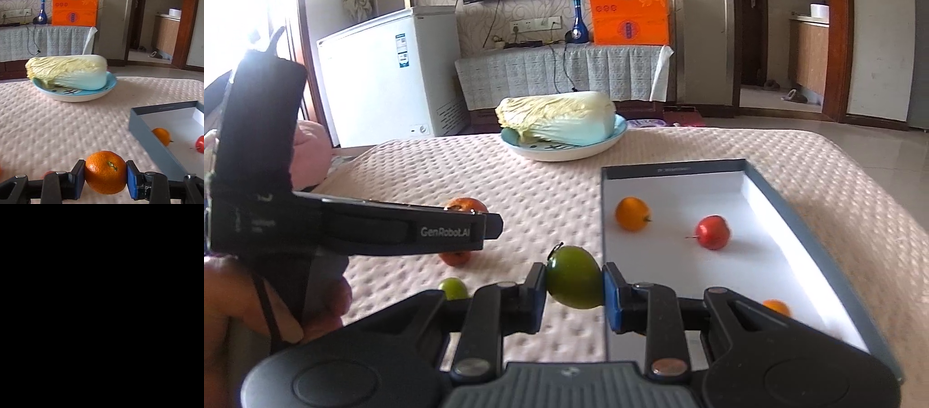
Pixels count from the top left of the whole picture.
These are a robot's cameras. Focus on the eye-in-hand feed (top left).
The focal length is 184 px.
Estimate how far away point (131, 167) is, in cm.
12.5
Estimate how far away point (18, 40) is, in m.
1.410
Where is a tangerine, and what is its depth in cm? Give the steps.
Pixel: (105, 172)
Edges: (105, 150), (105, 194)
Span in pixels = 194 - 150 = 44 px
Physical span ≈ 3.4 cm
Depth = focal length × physical span / span in pixels = 184 × 3.4 / 44 = 14.2 cm
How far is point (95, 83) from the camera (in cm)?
41.0
